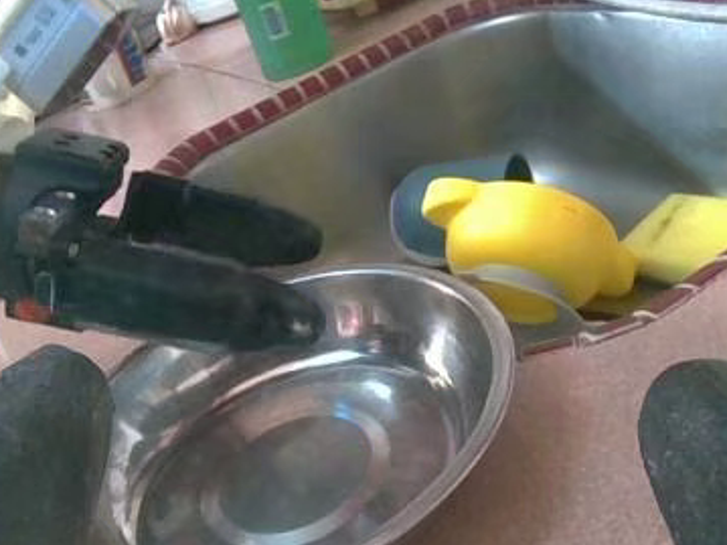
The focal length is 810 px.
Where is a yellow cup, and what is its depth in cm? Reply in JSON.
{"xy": [539, 248], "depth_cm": 47.3}
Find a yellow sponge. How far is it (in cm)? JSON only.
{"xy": [687, 227], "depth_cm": 50.2}
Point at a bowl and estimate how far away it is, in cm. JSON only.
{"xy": [270, 471], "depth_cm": 25.5}
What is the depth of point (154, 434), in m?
0.273
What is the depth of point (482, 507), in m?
0.209
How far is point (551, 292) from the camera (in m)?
0.474
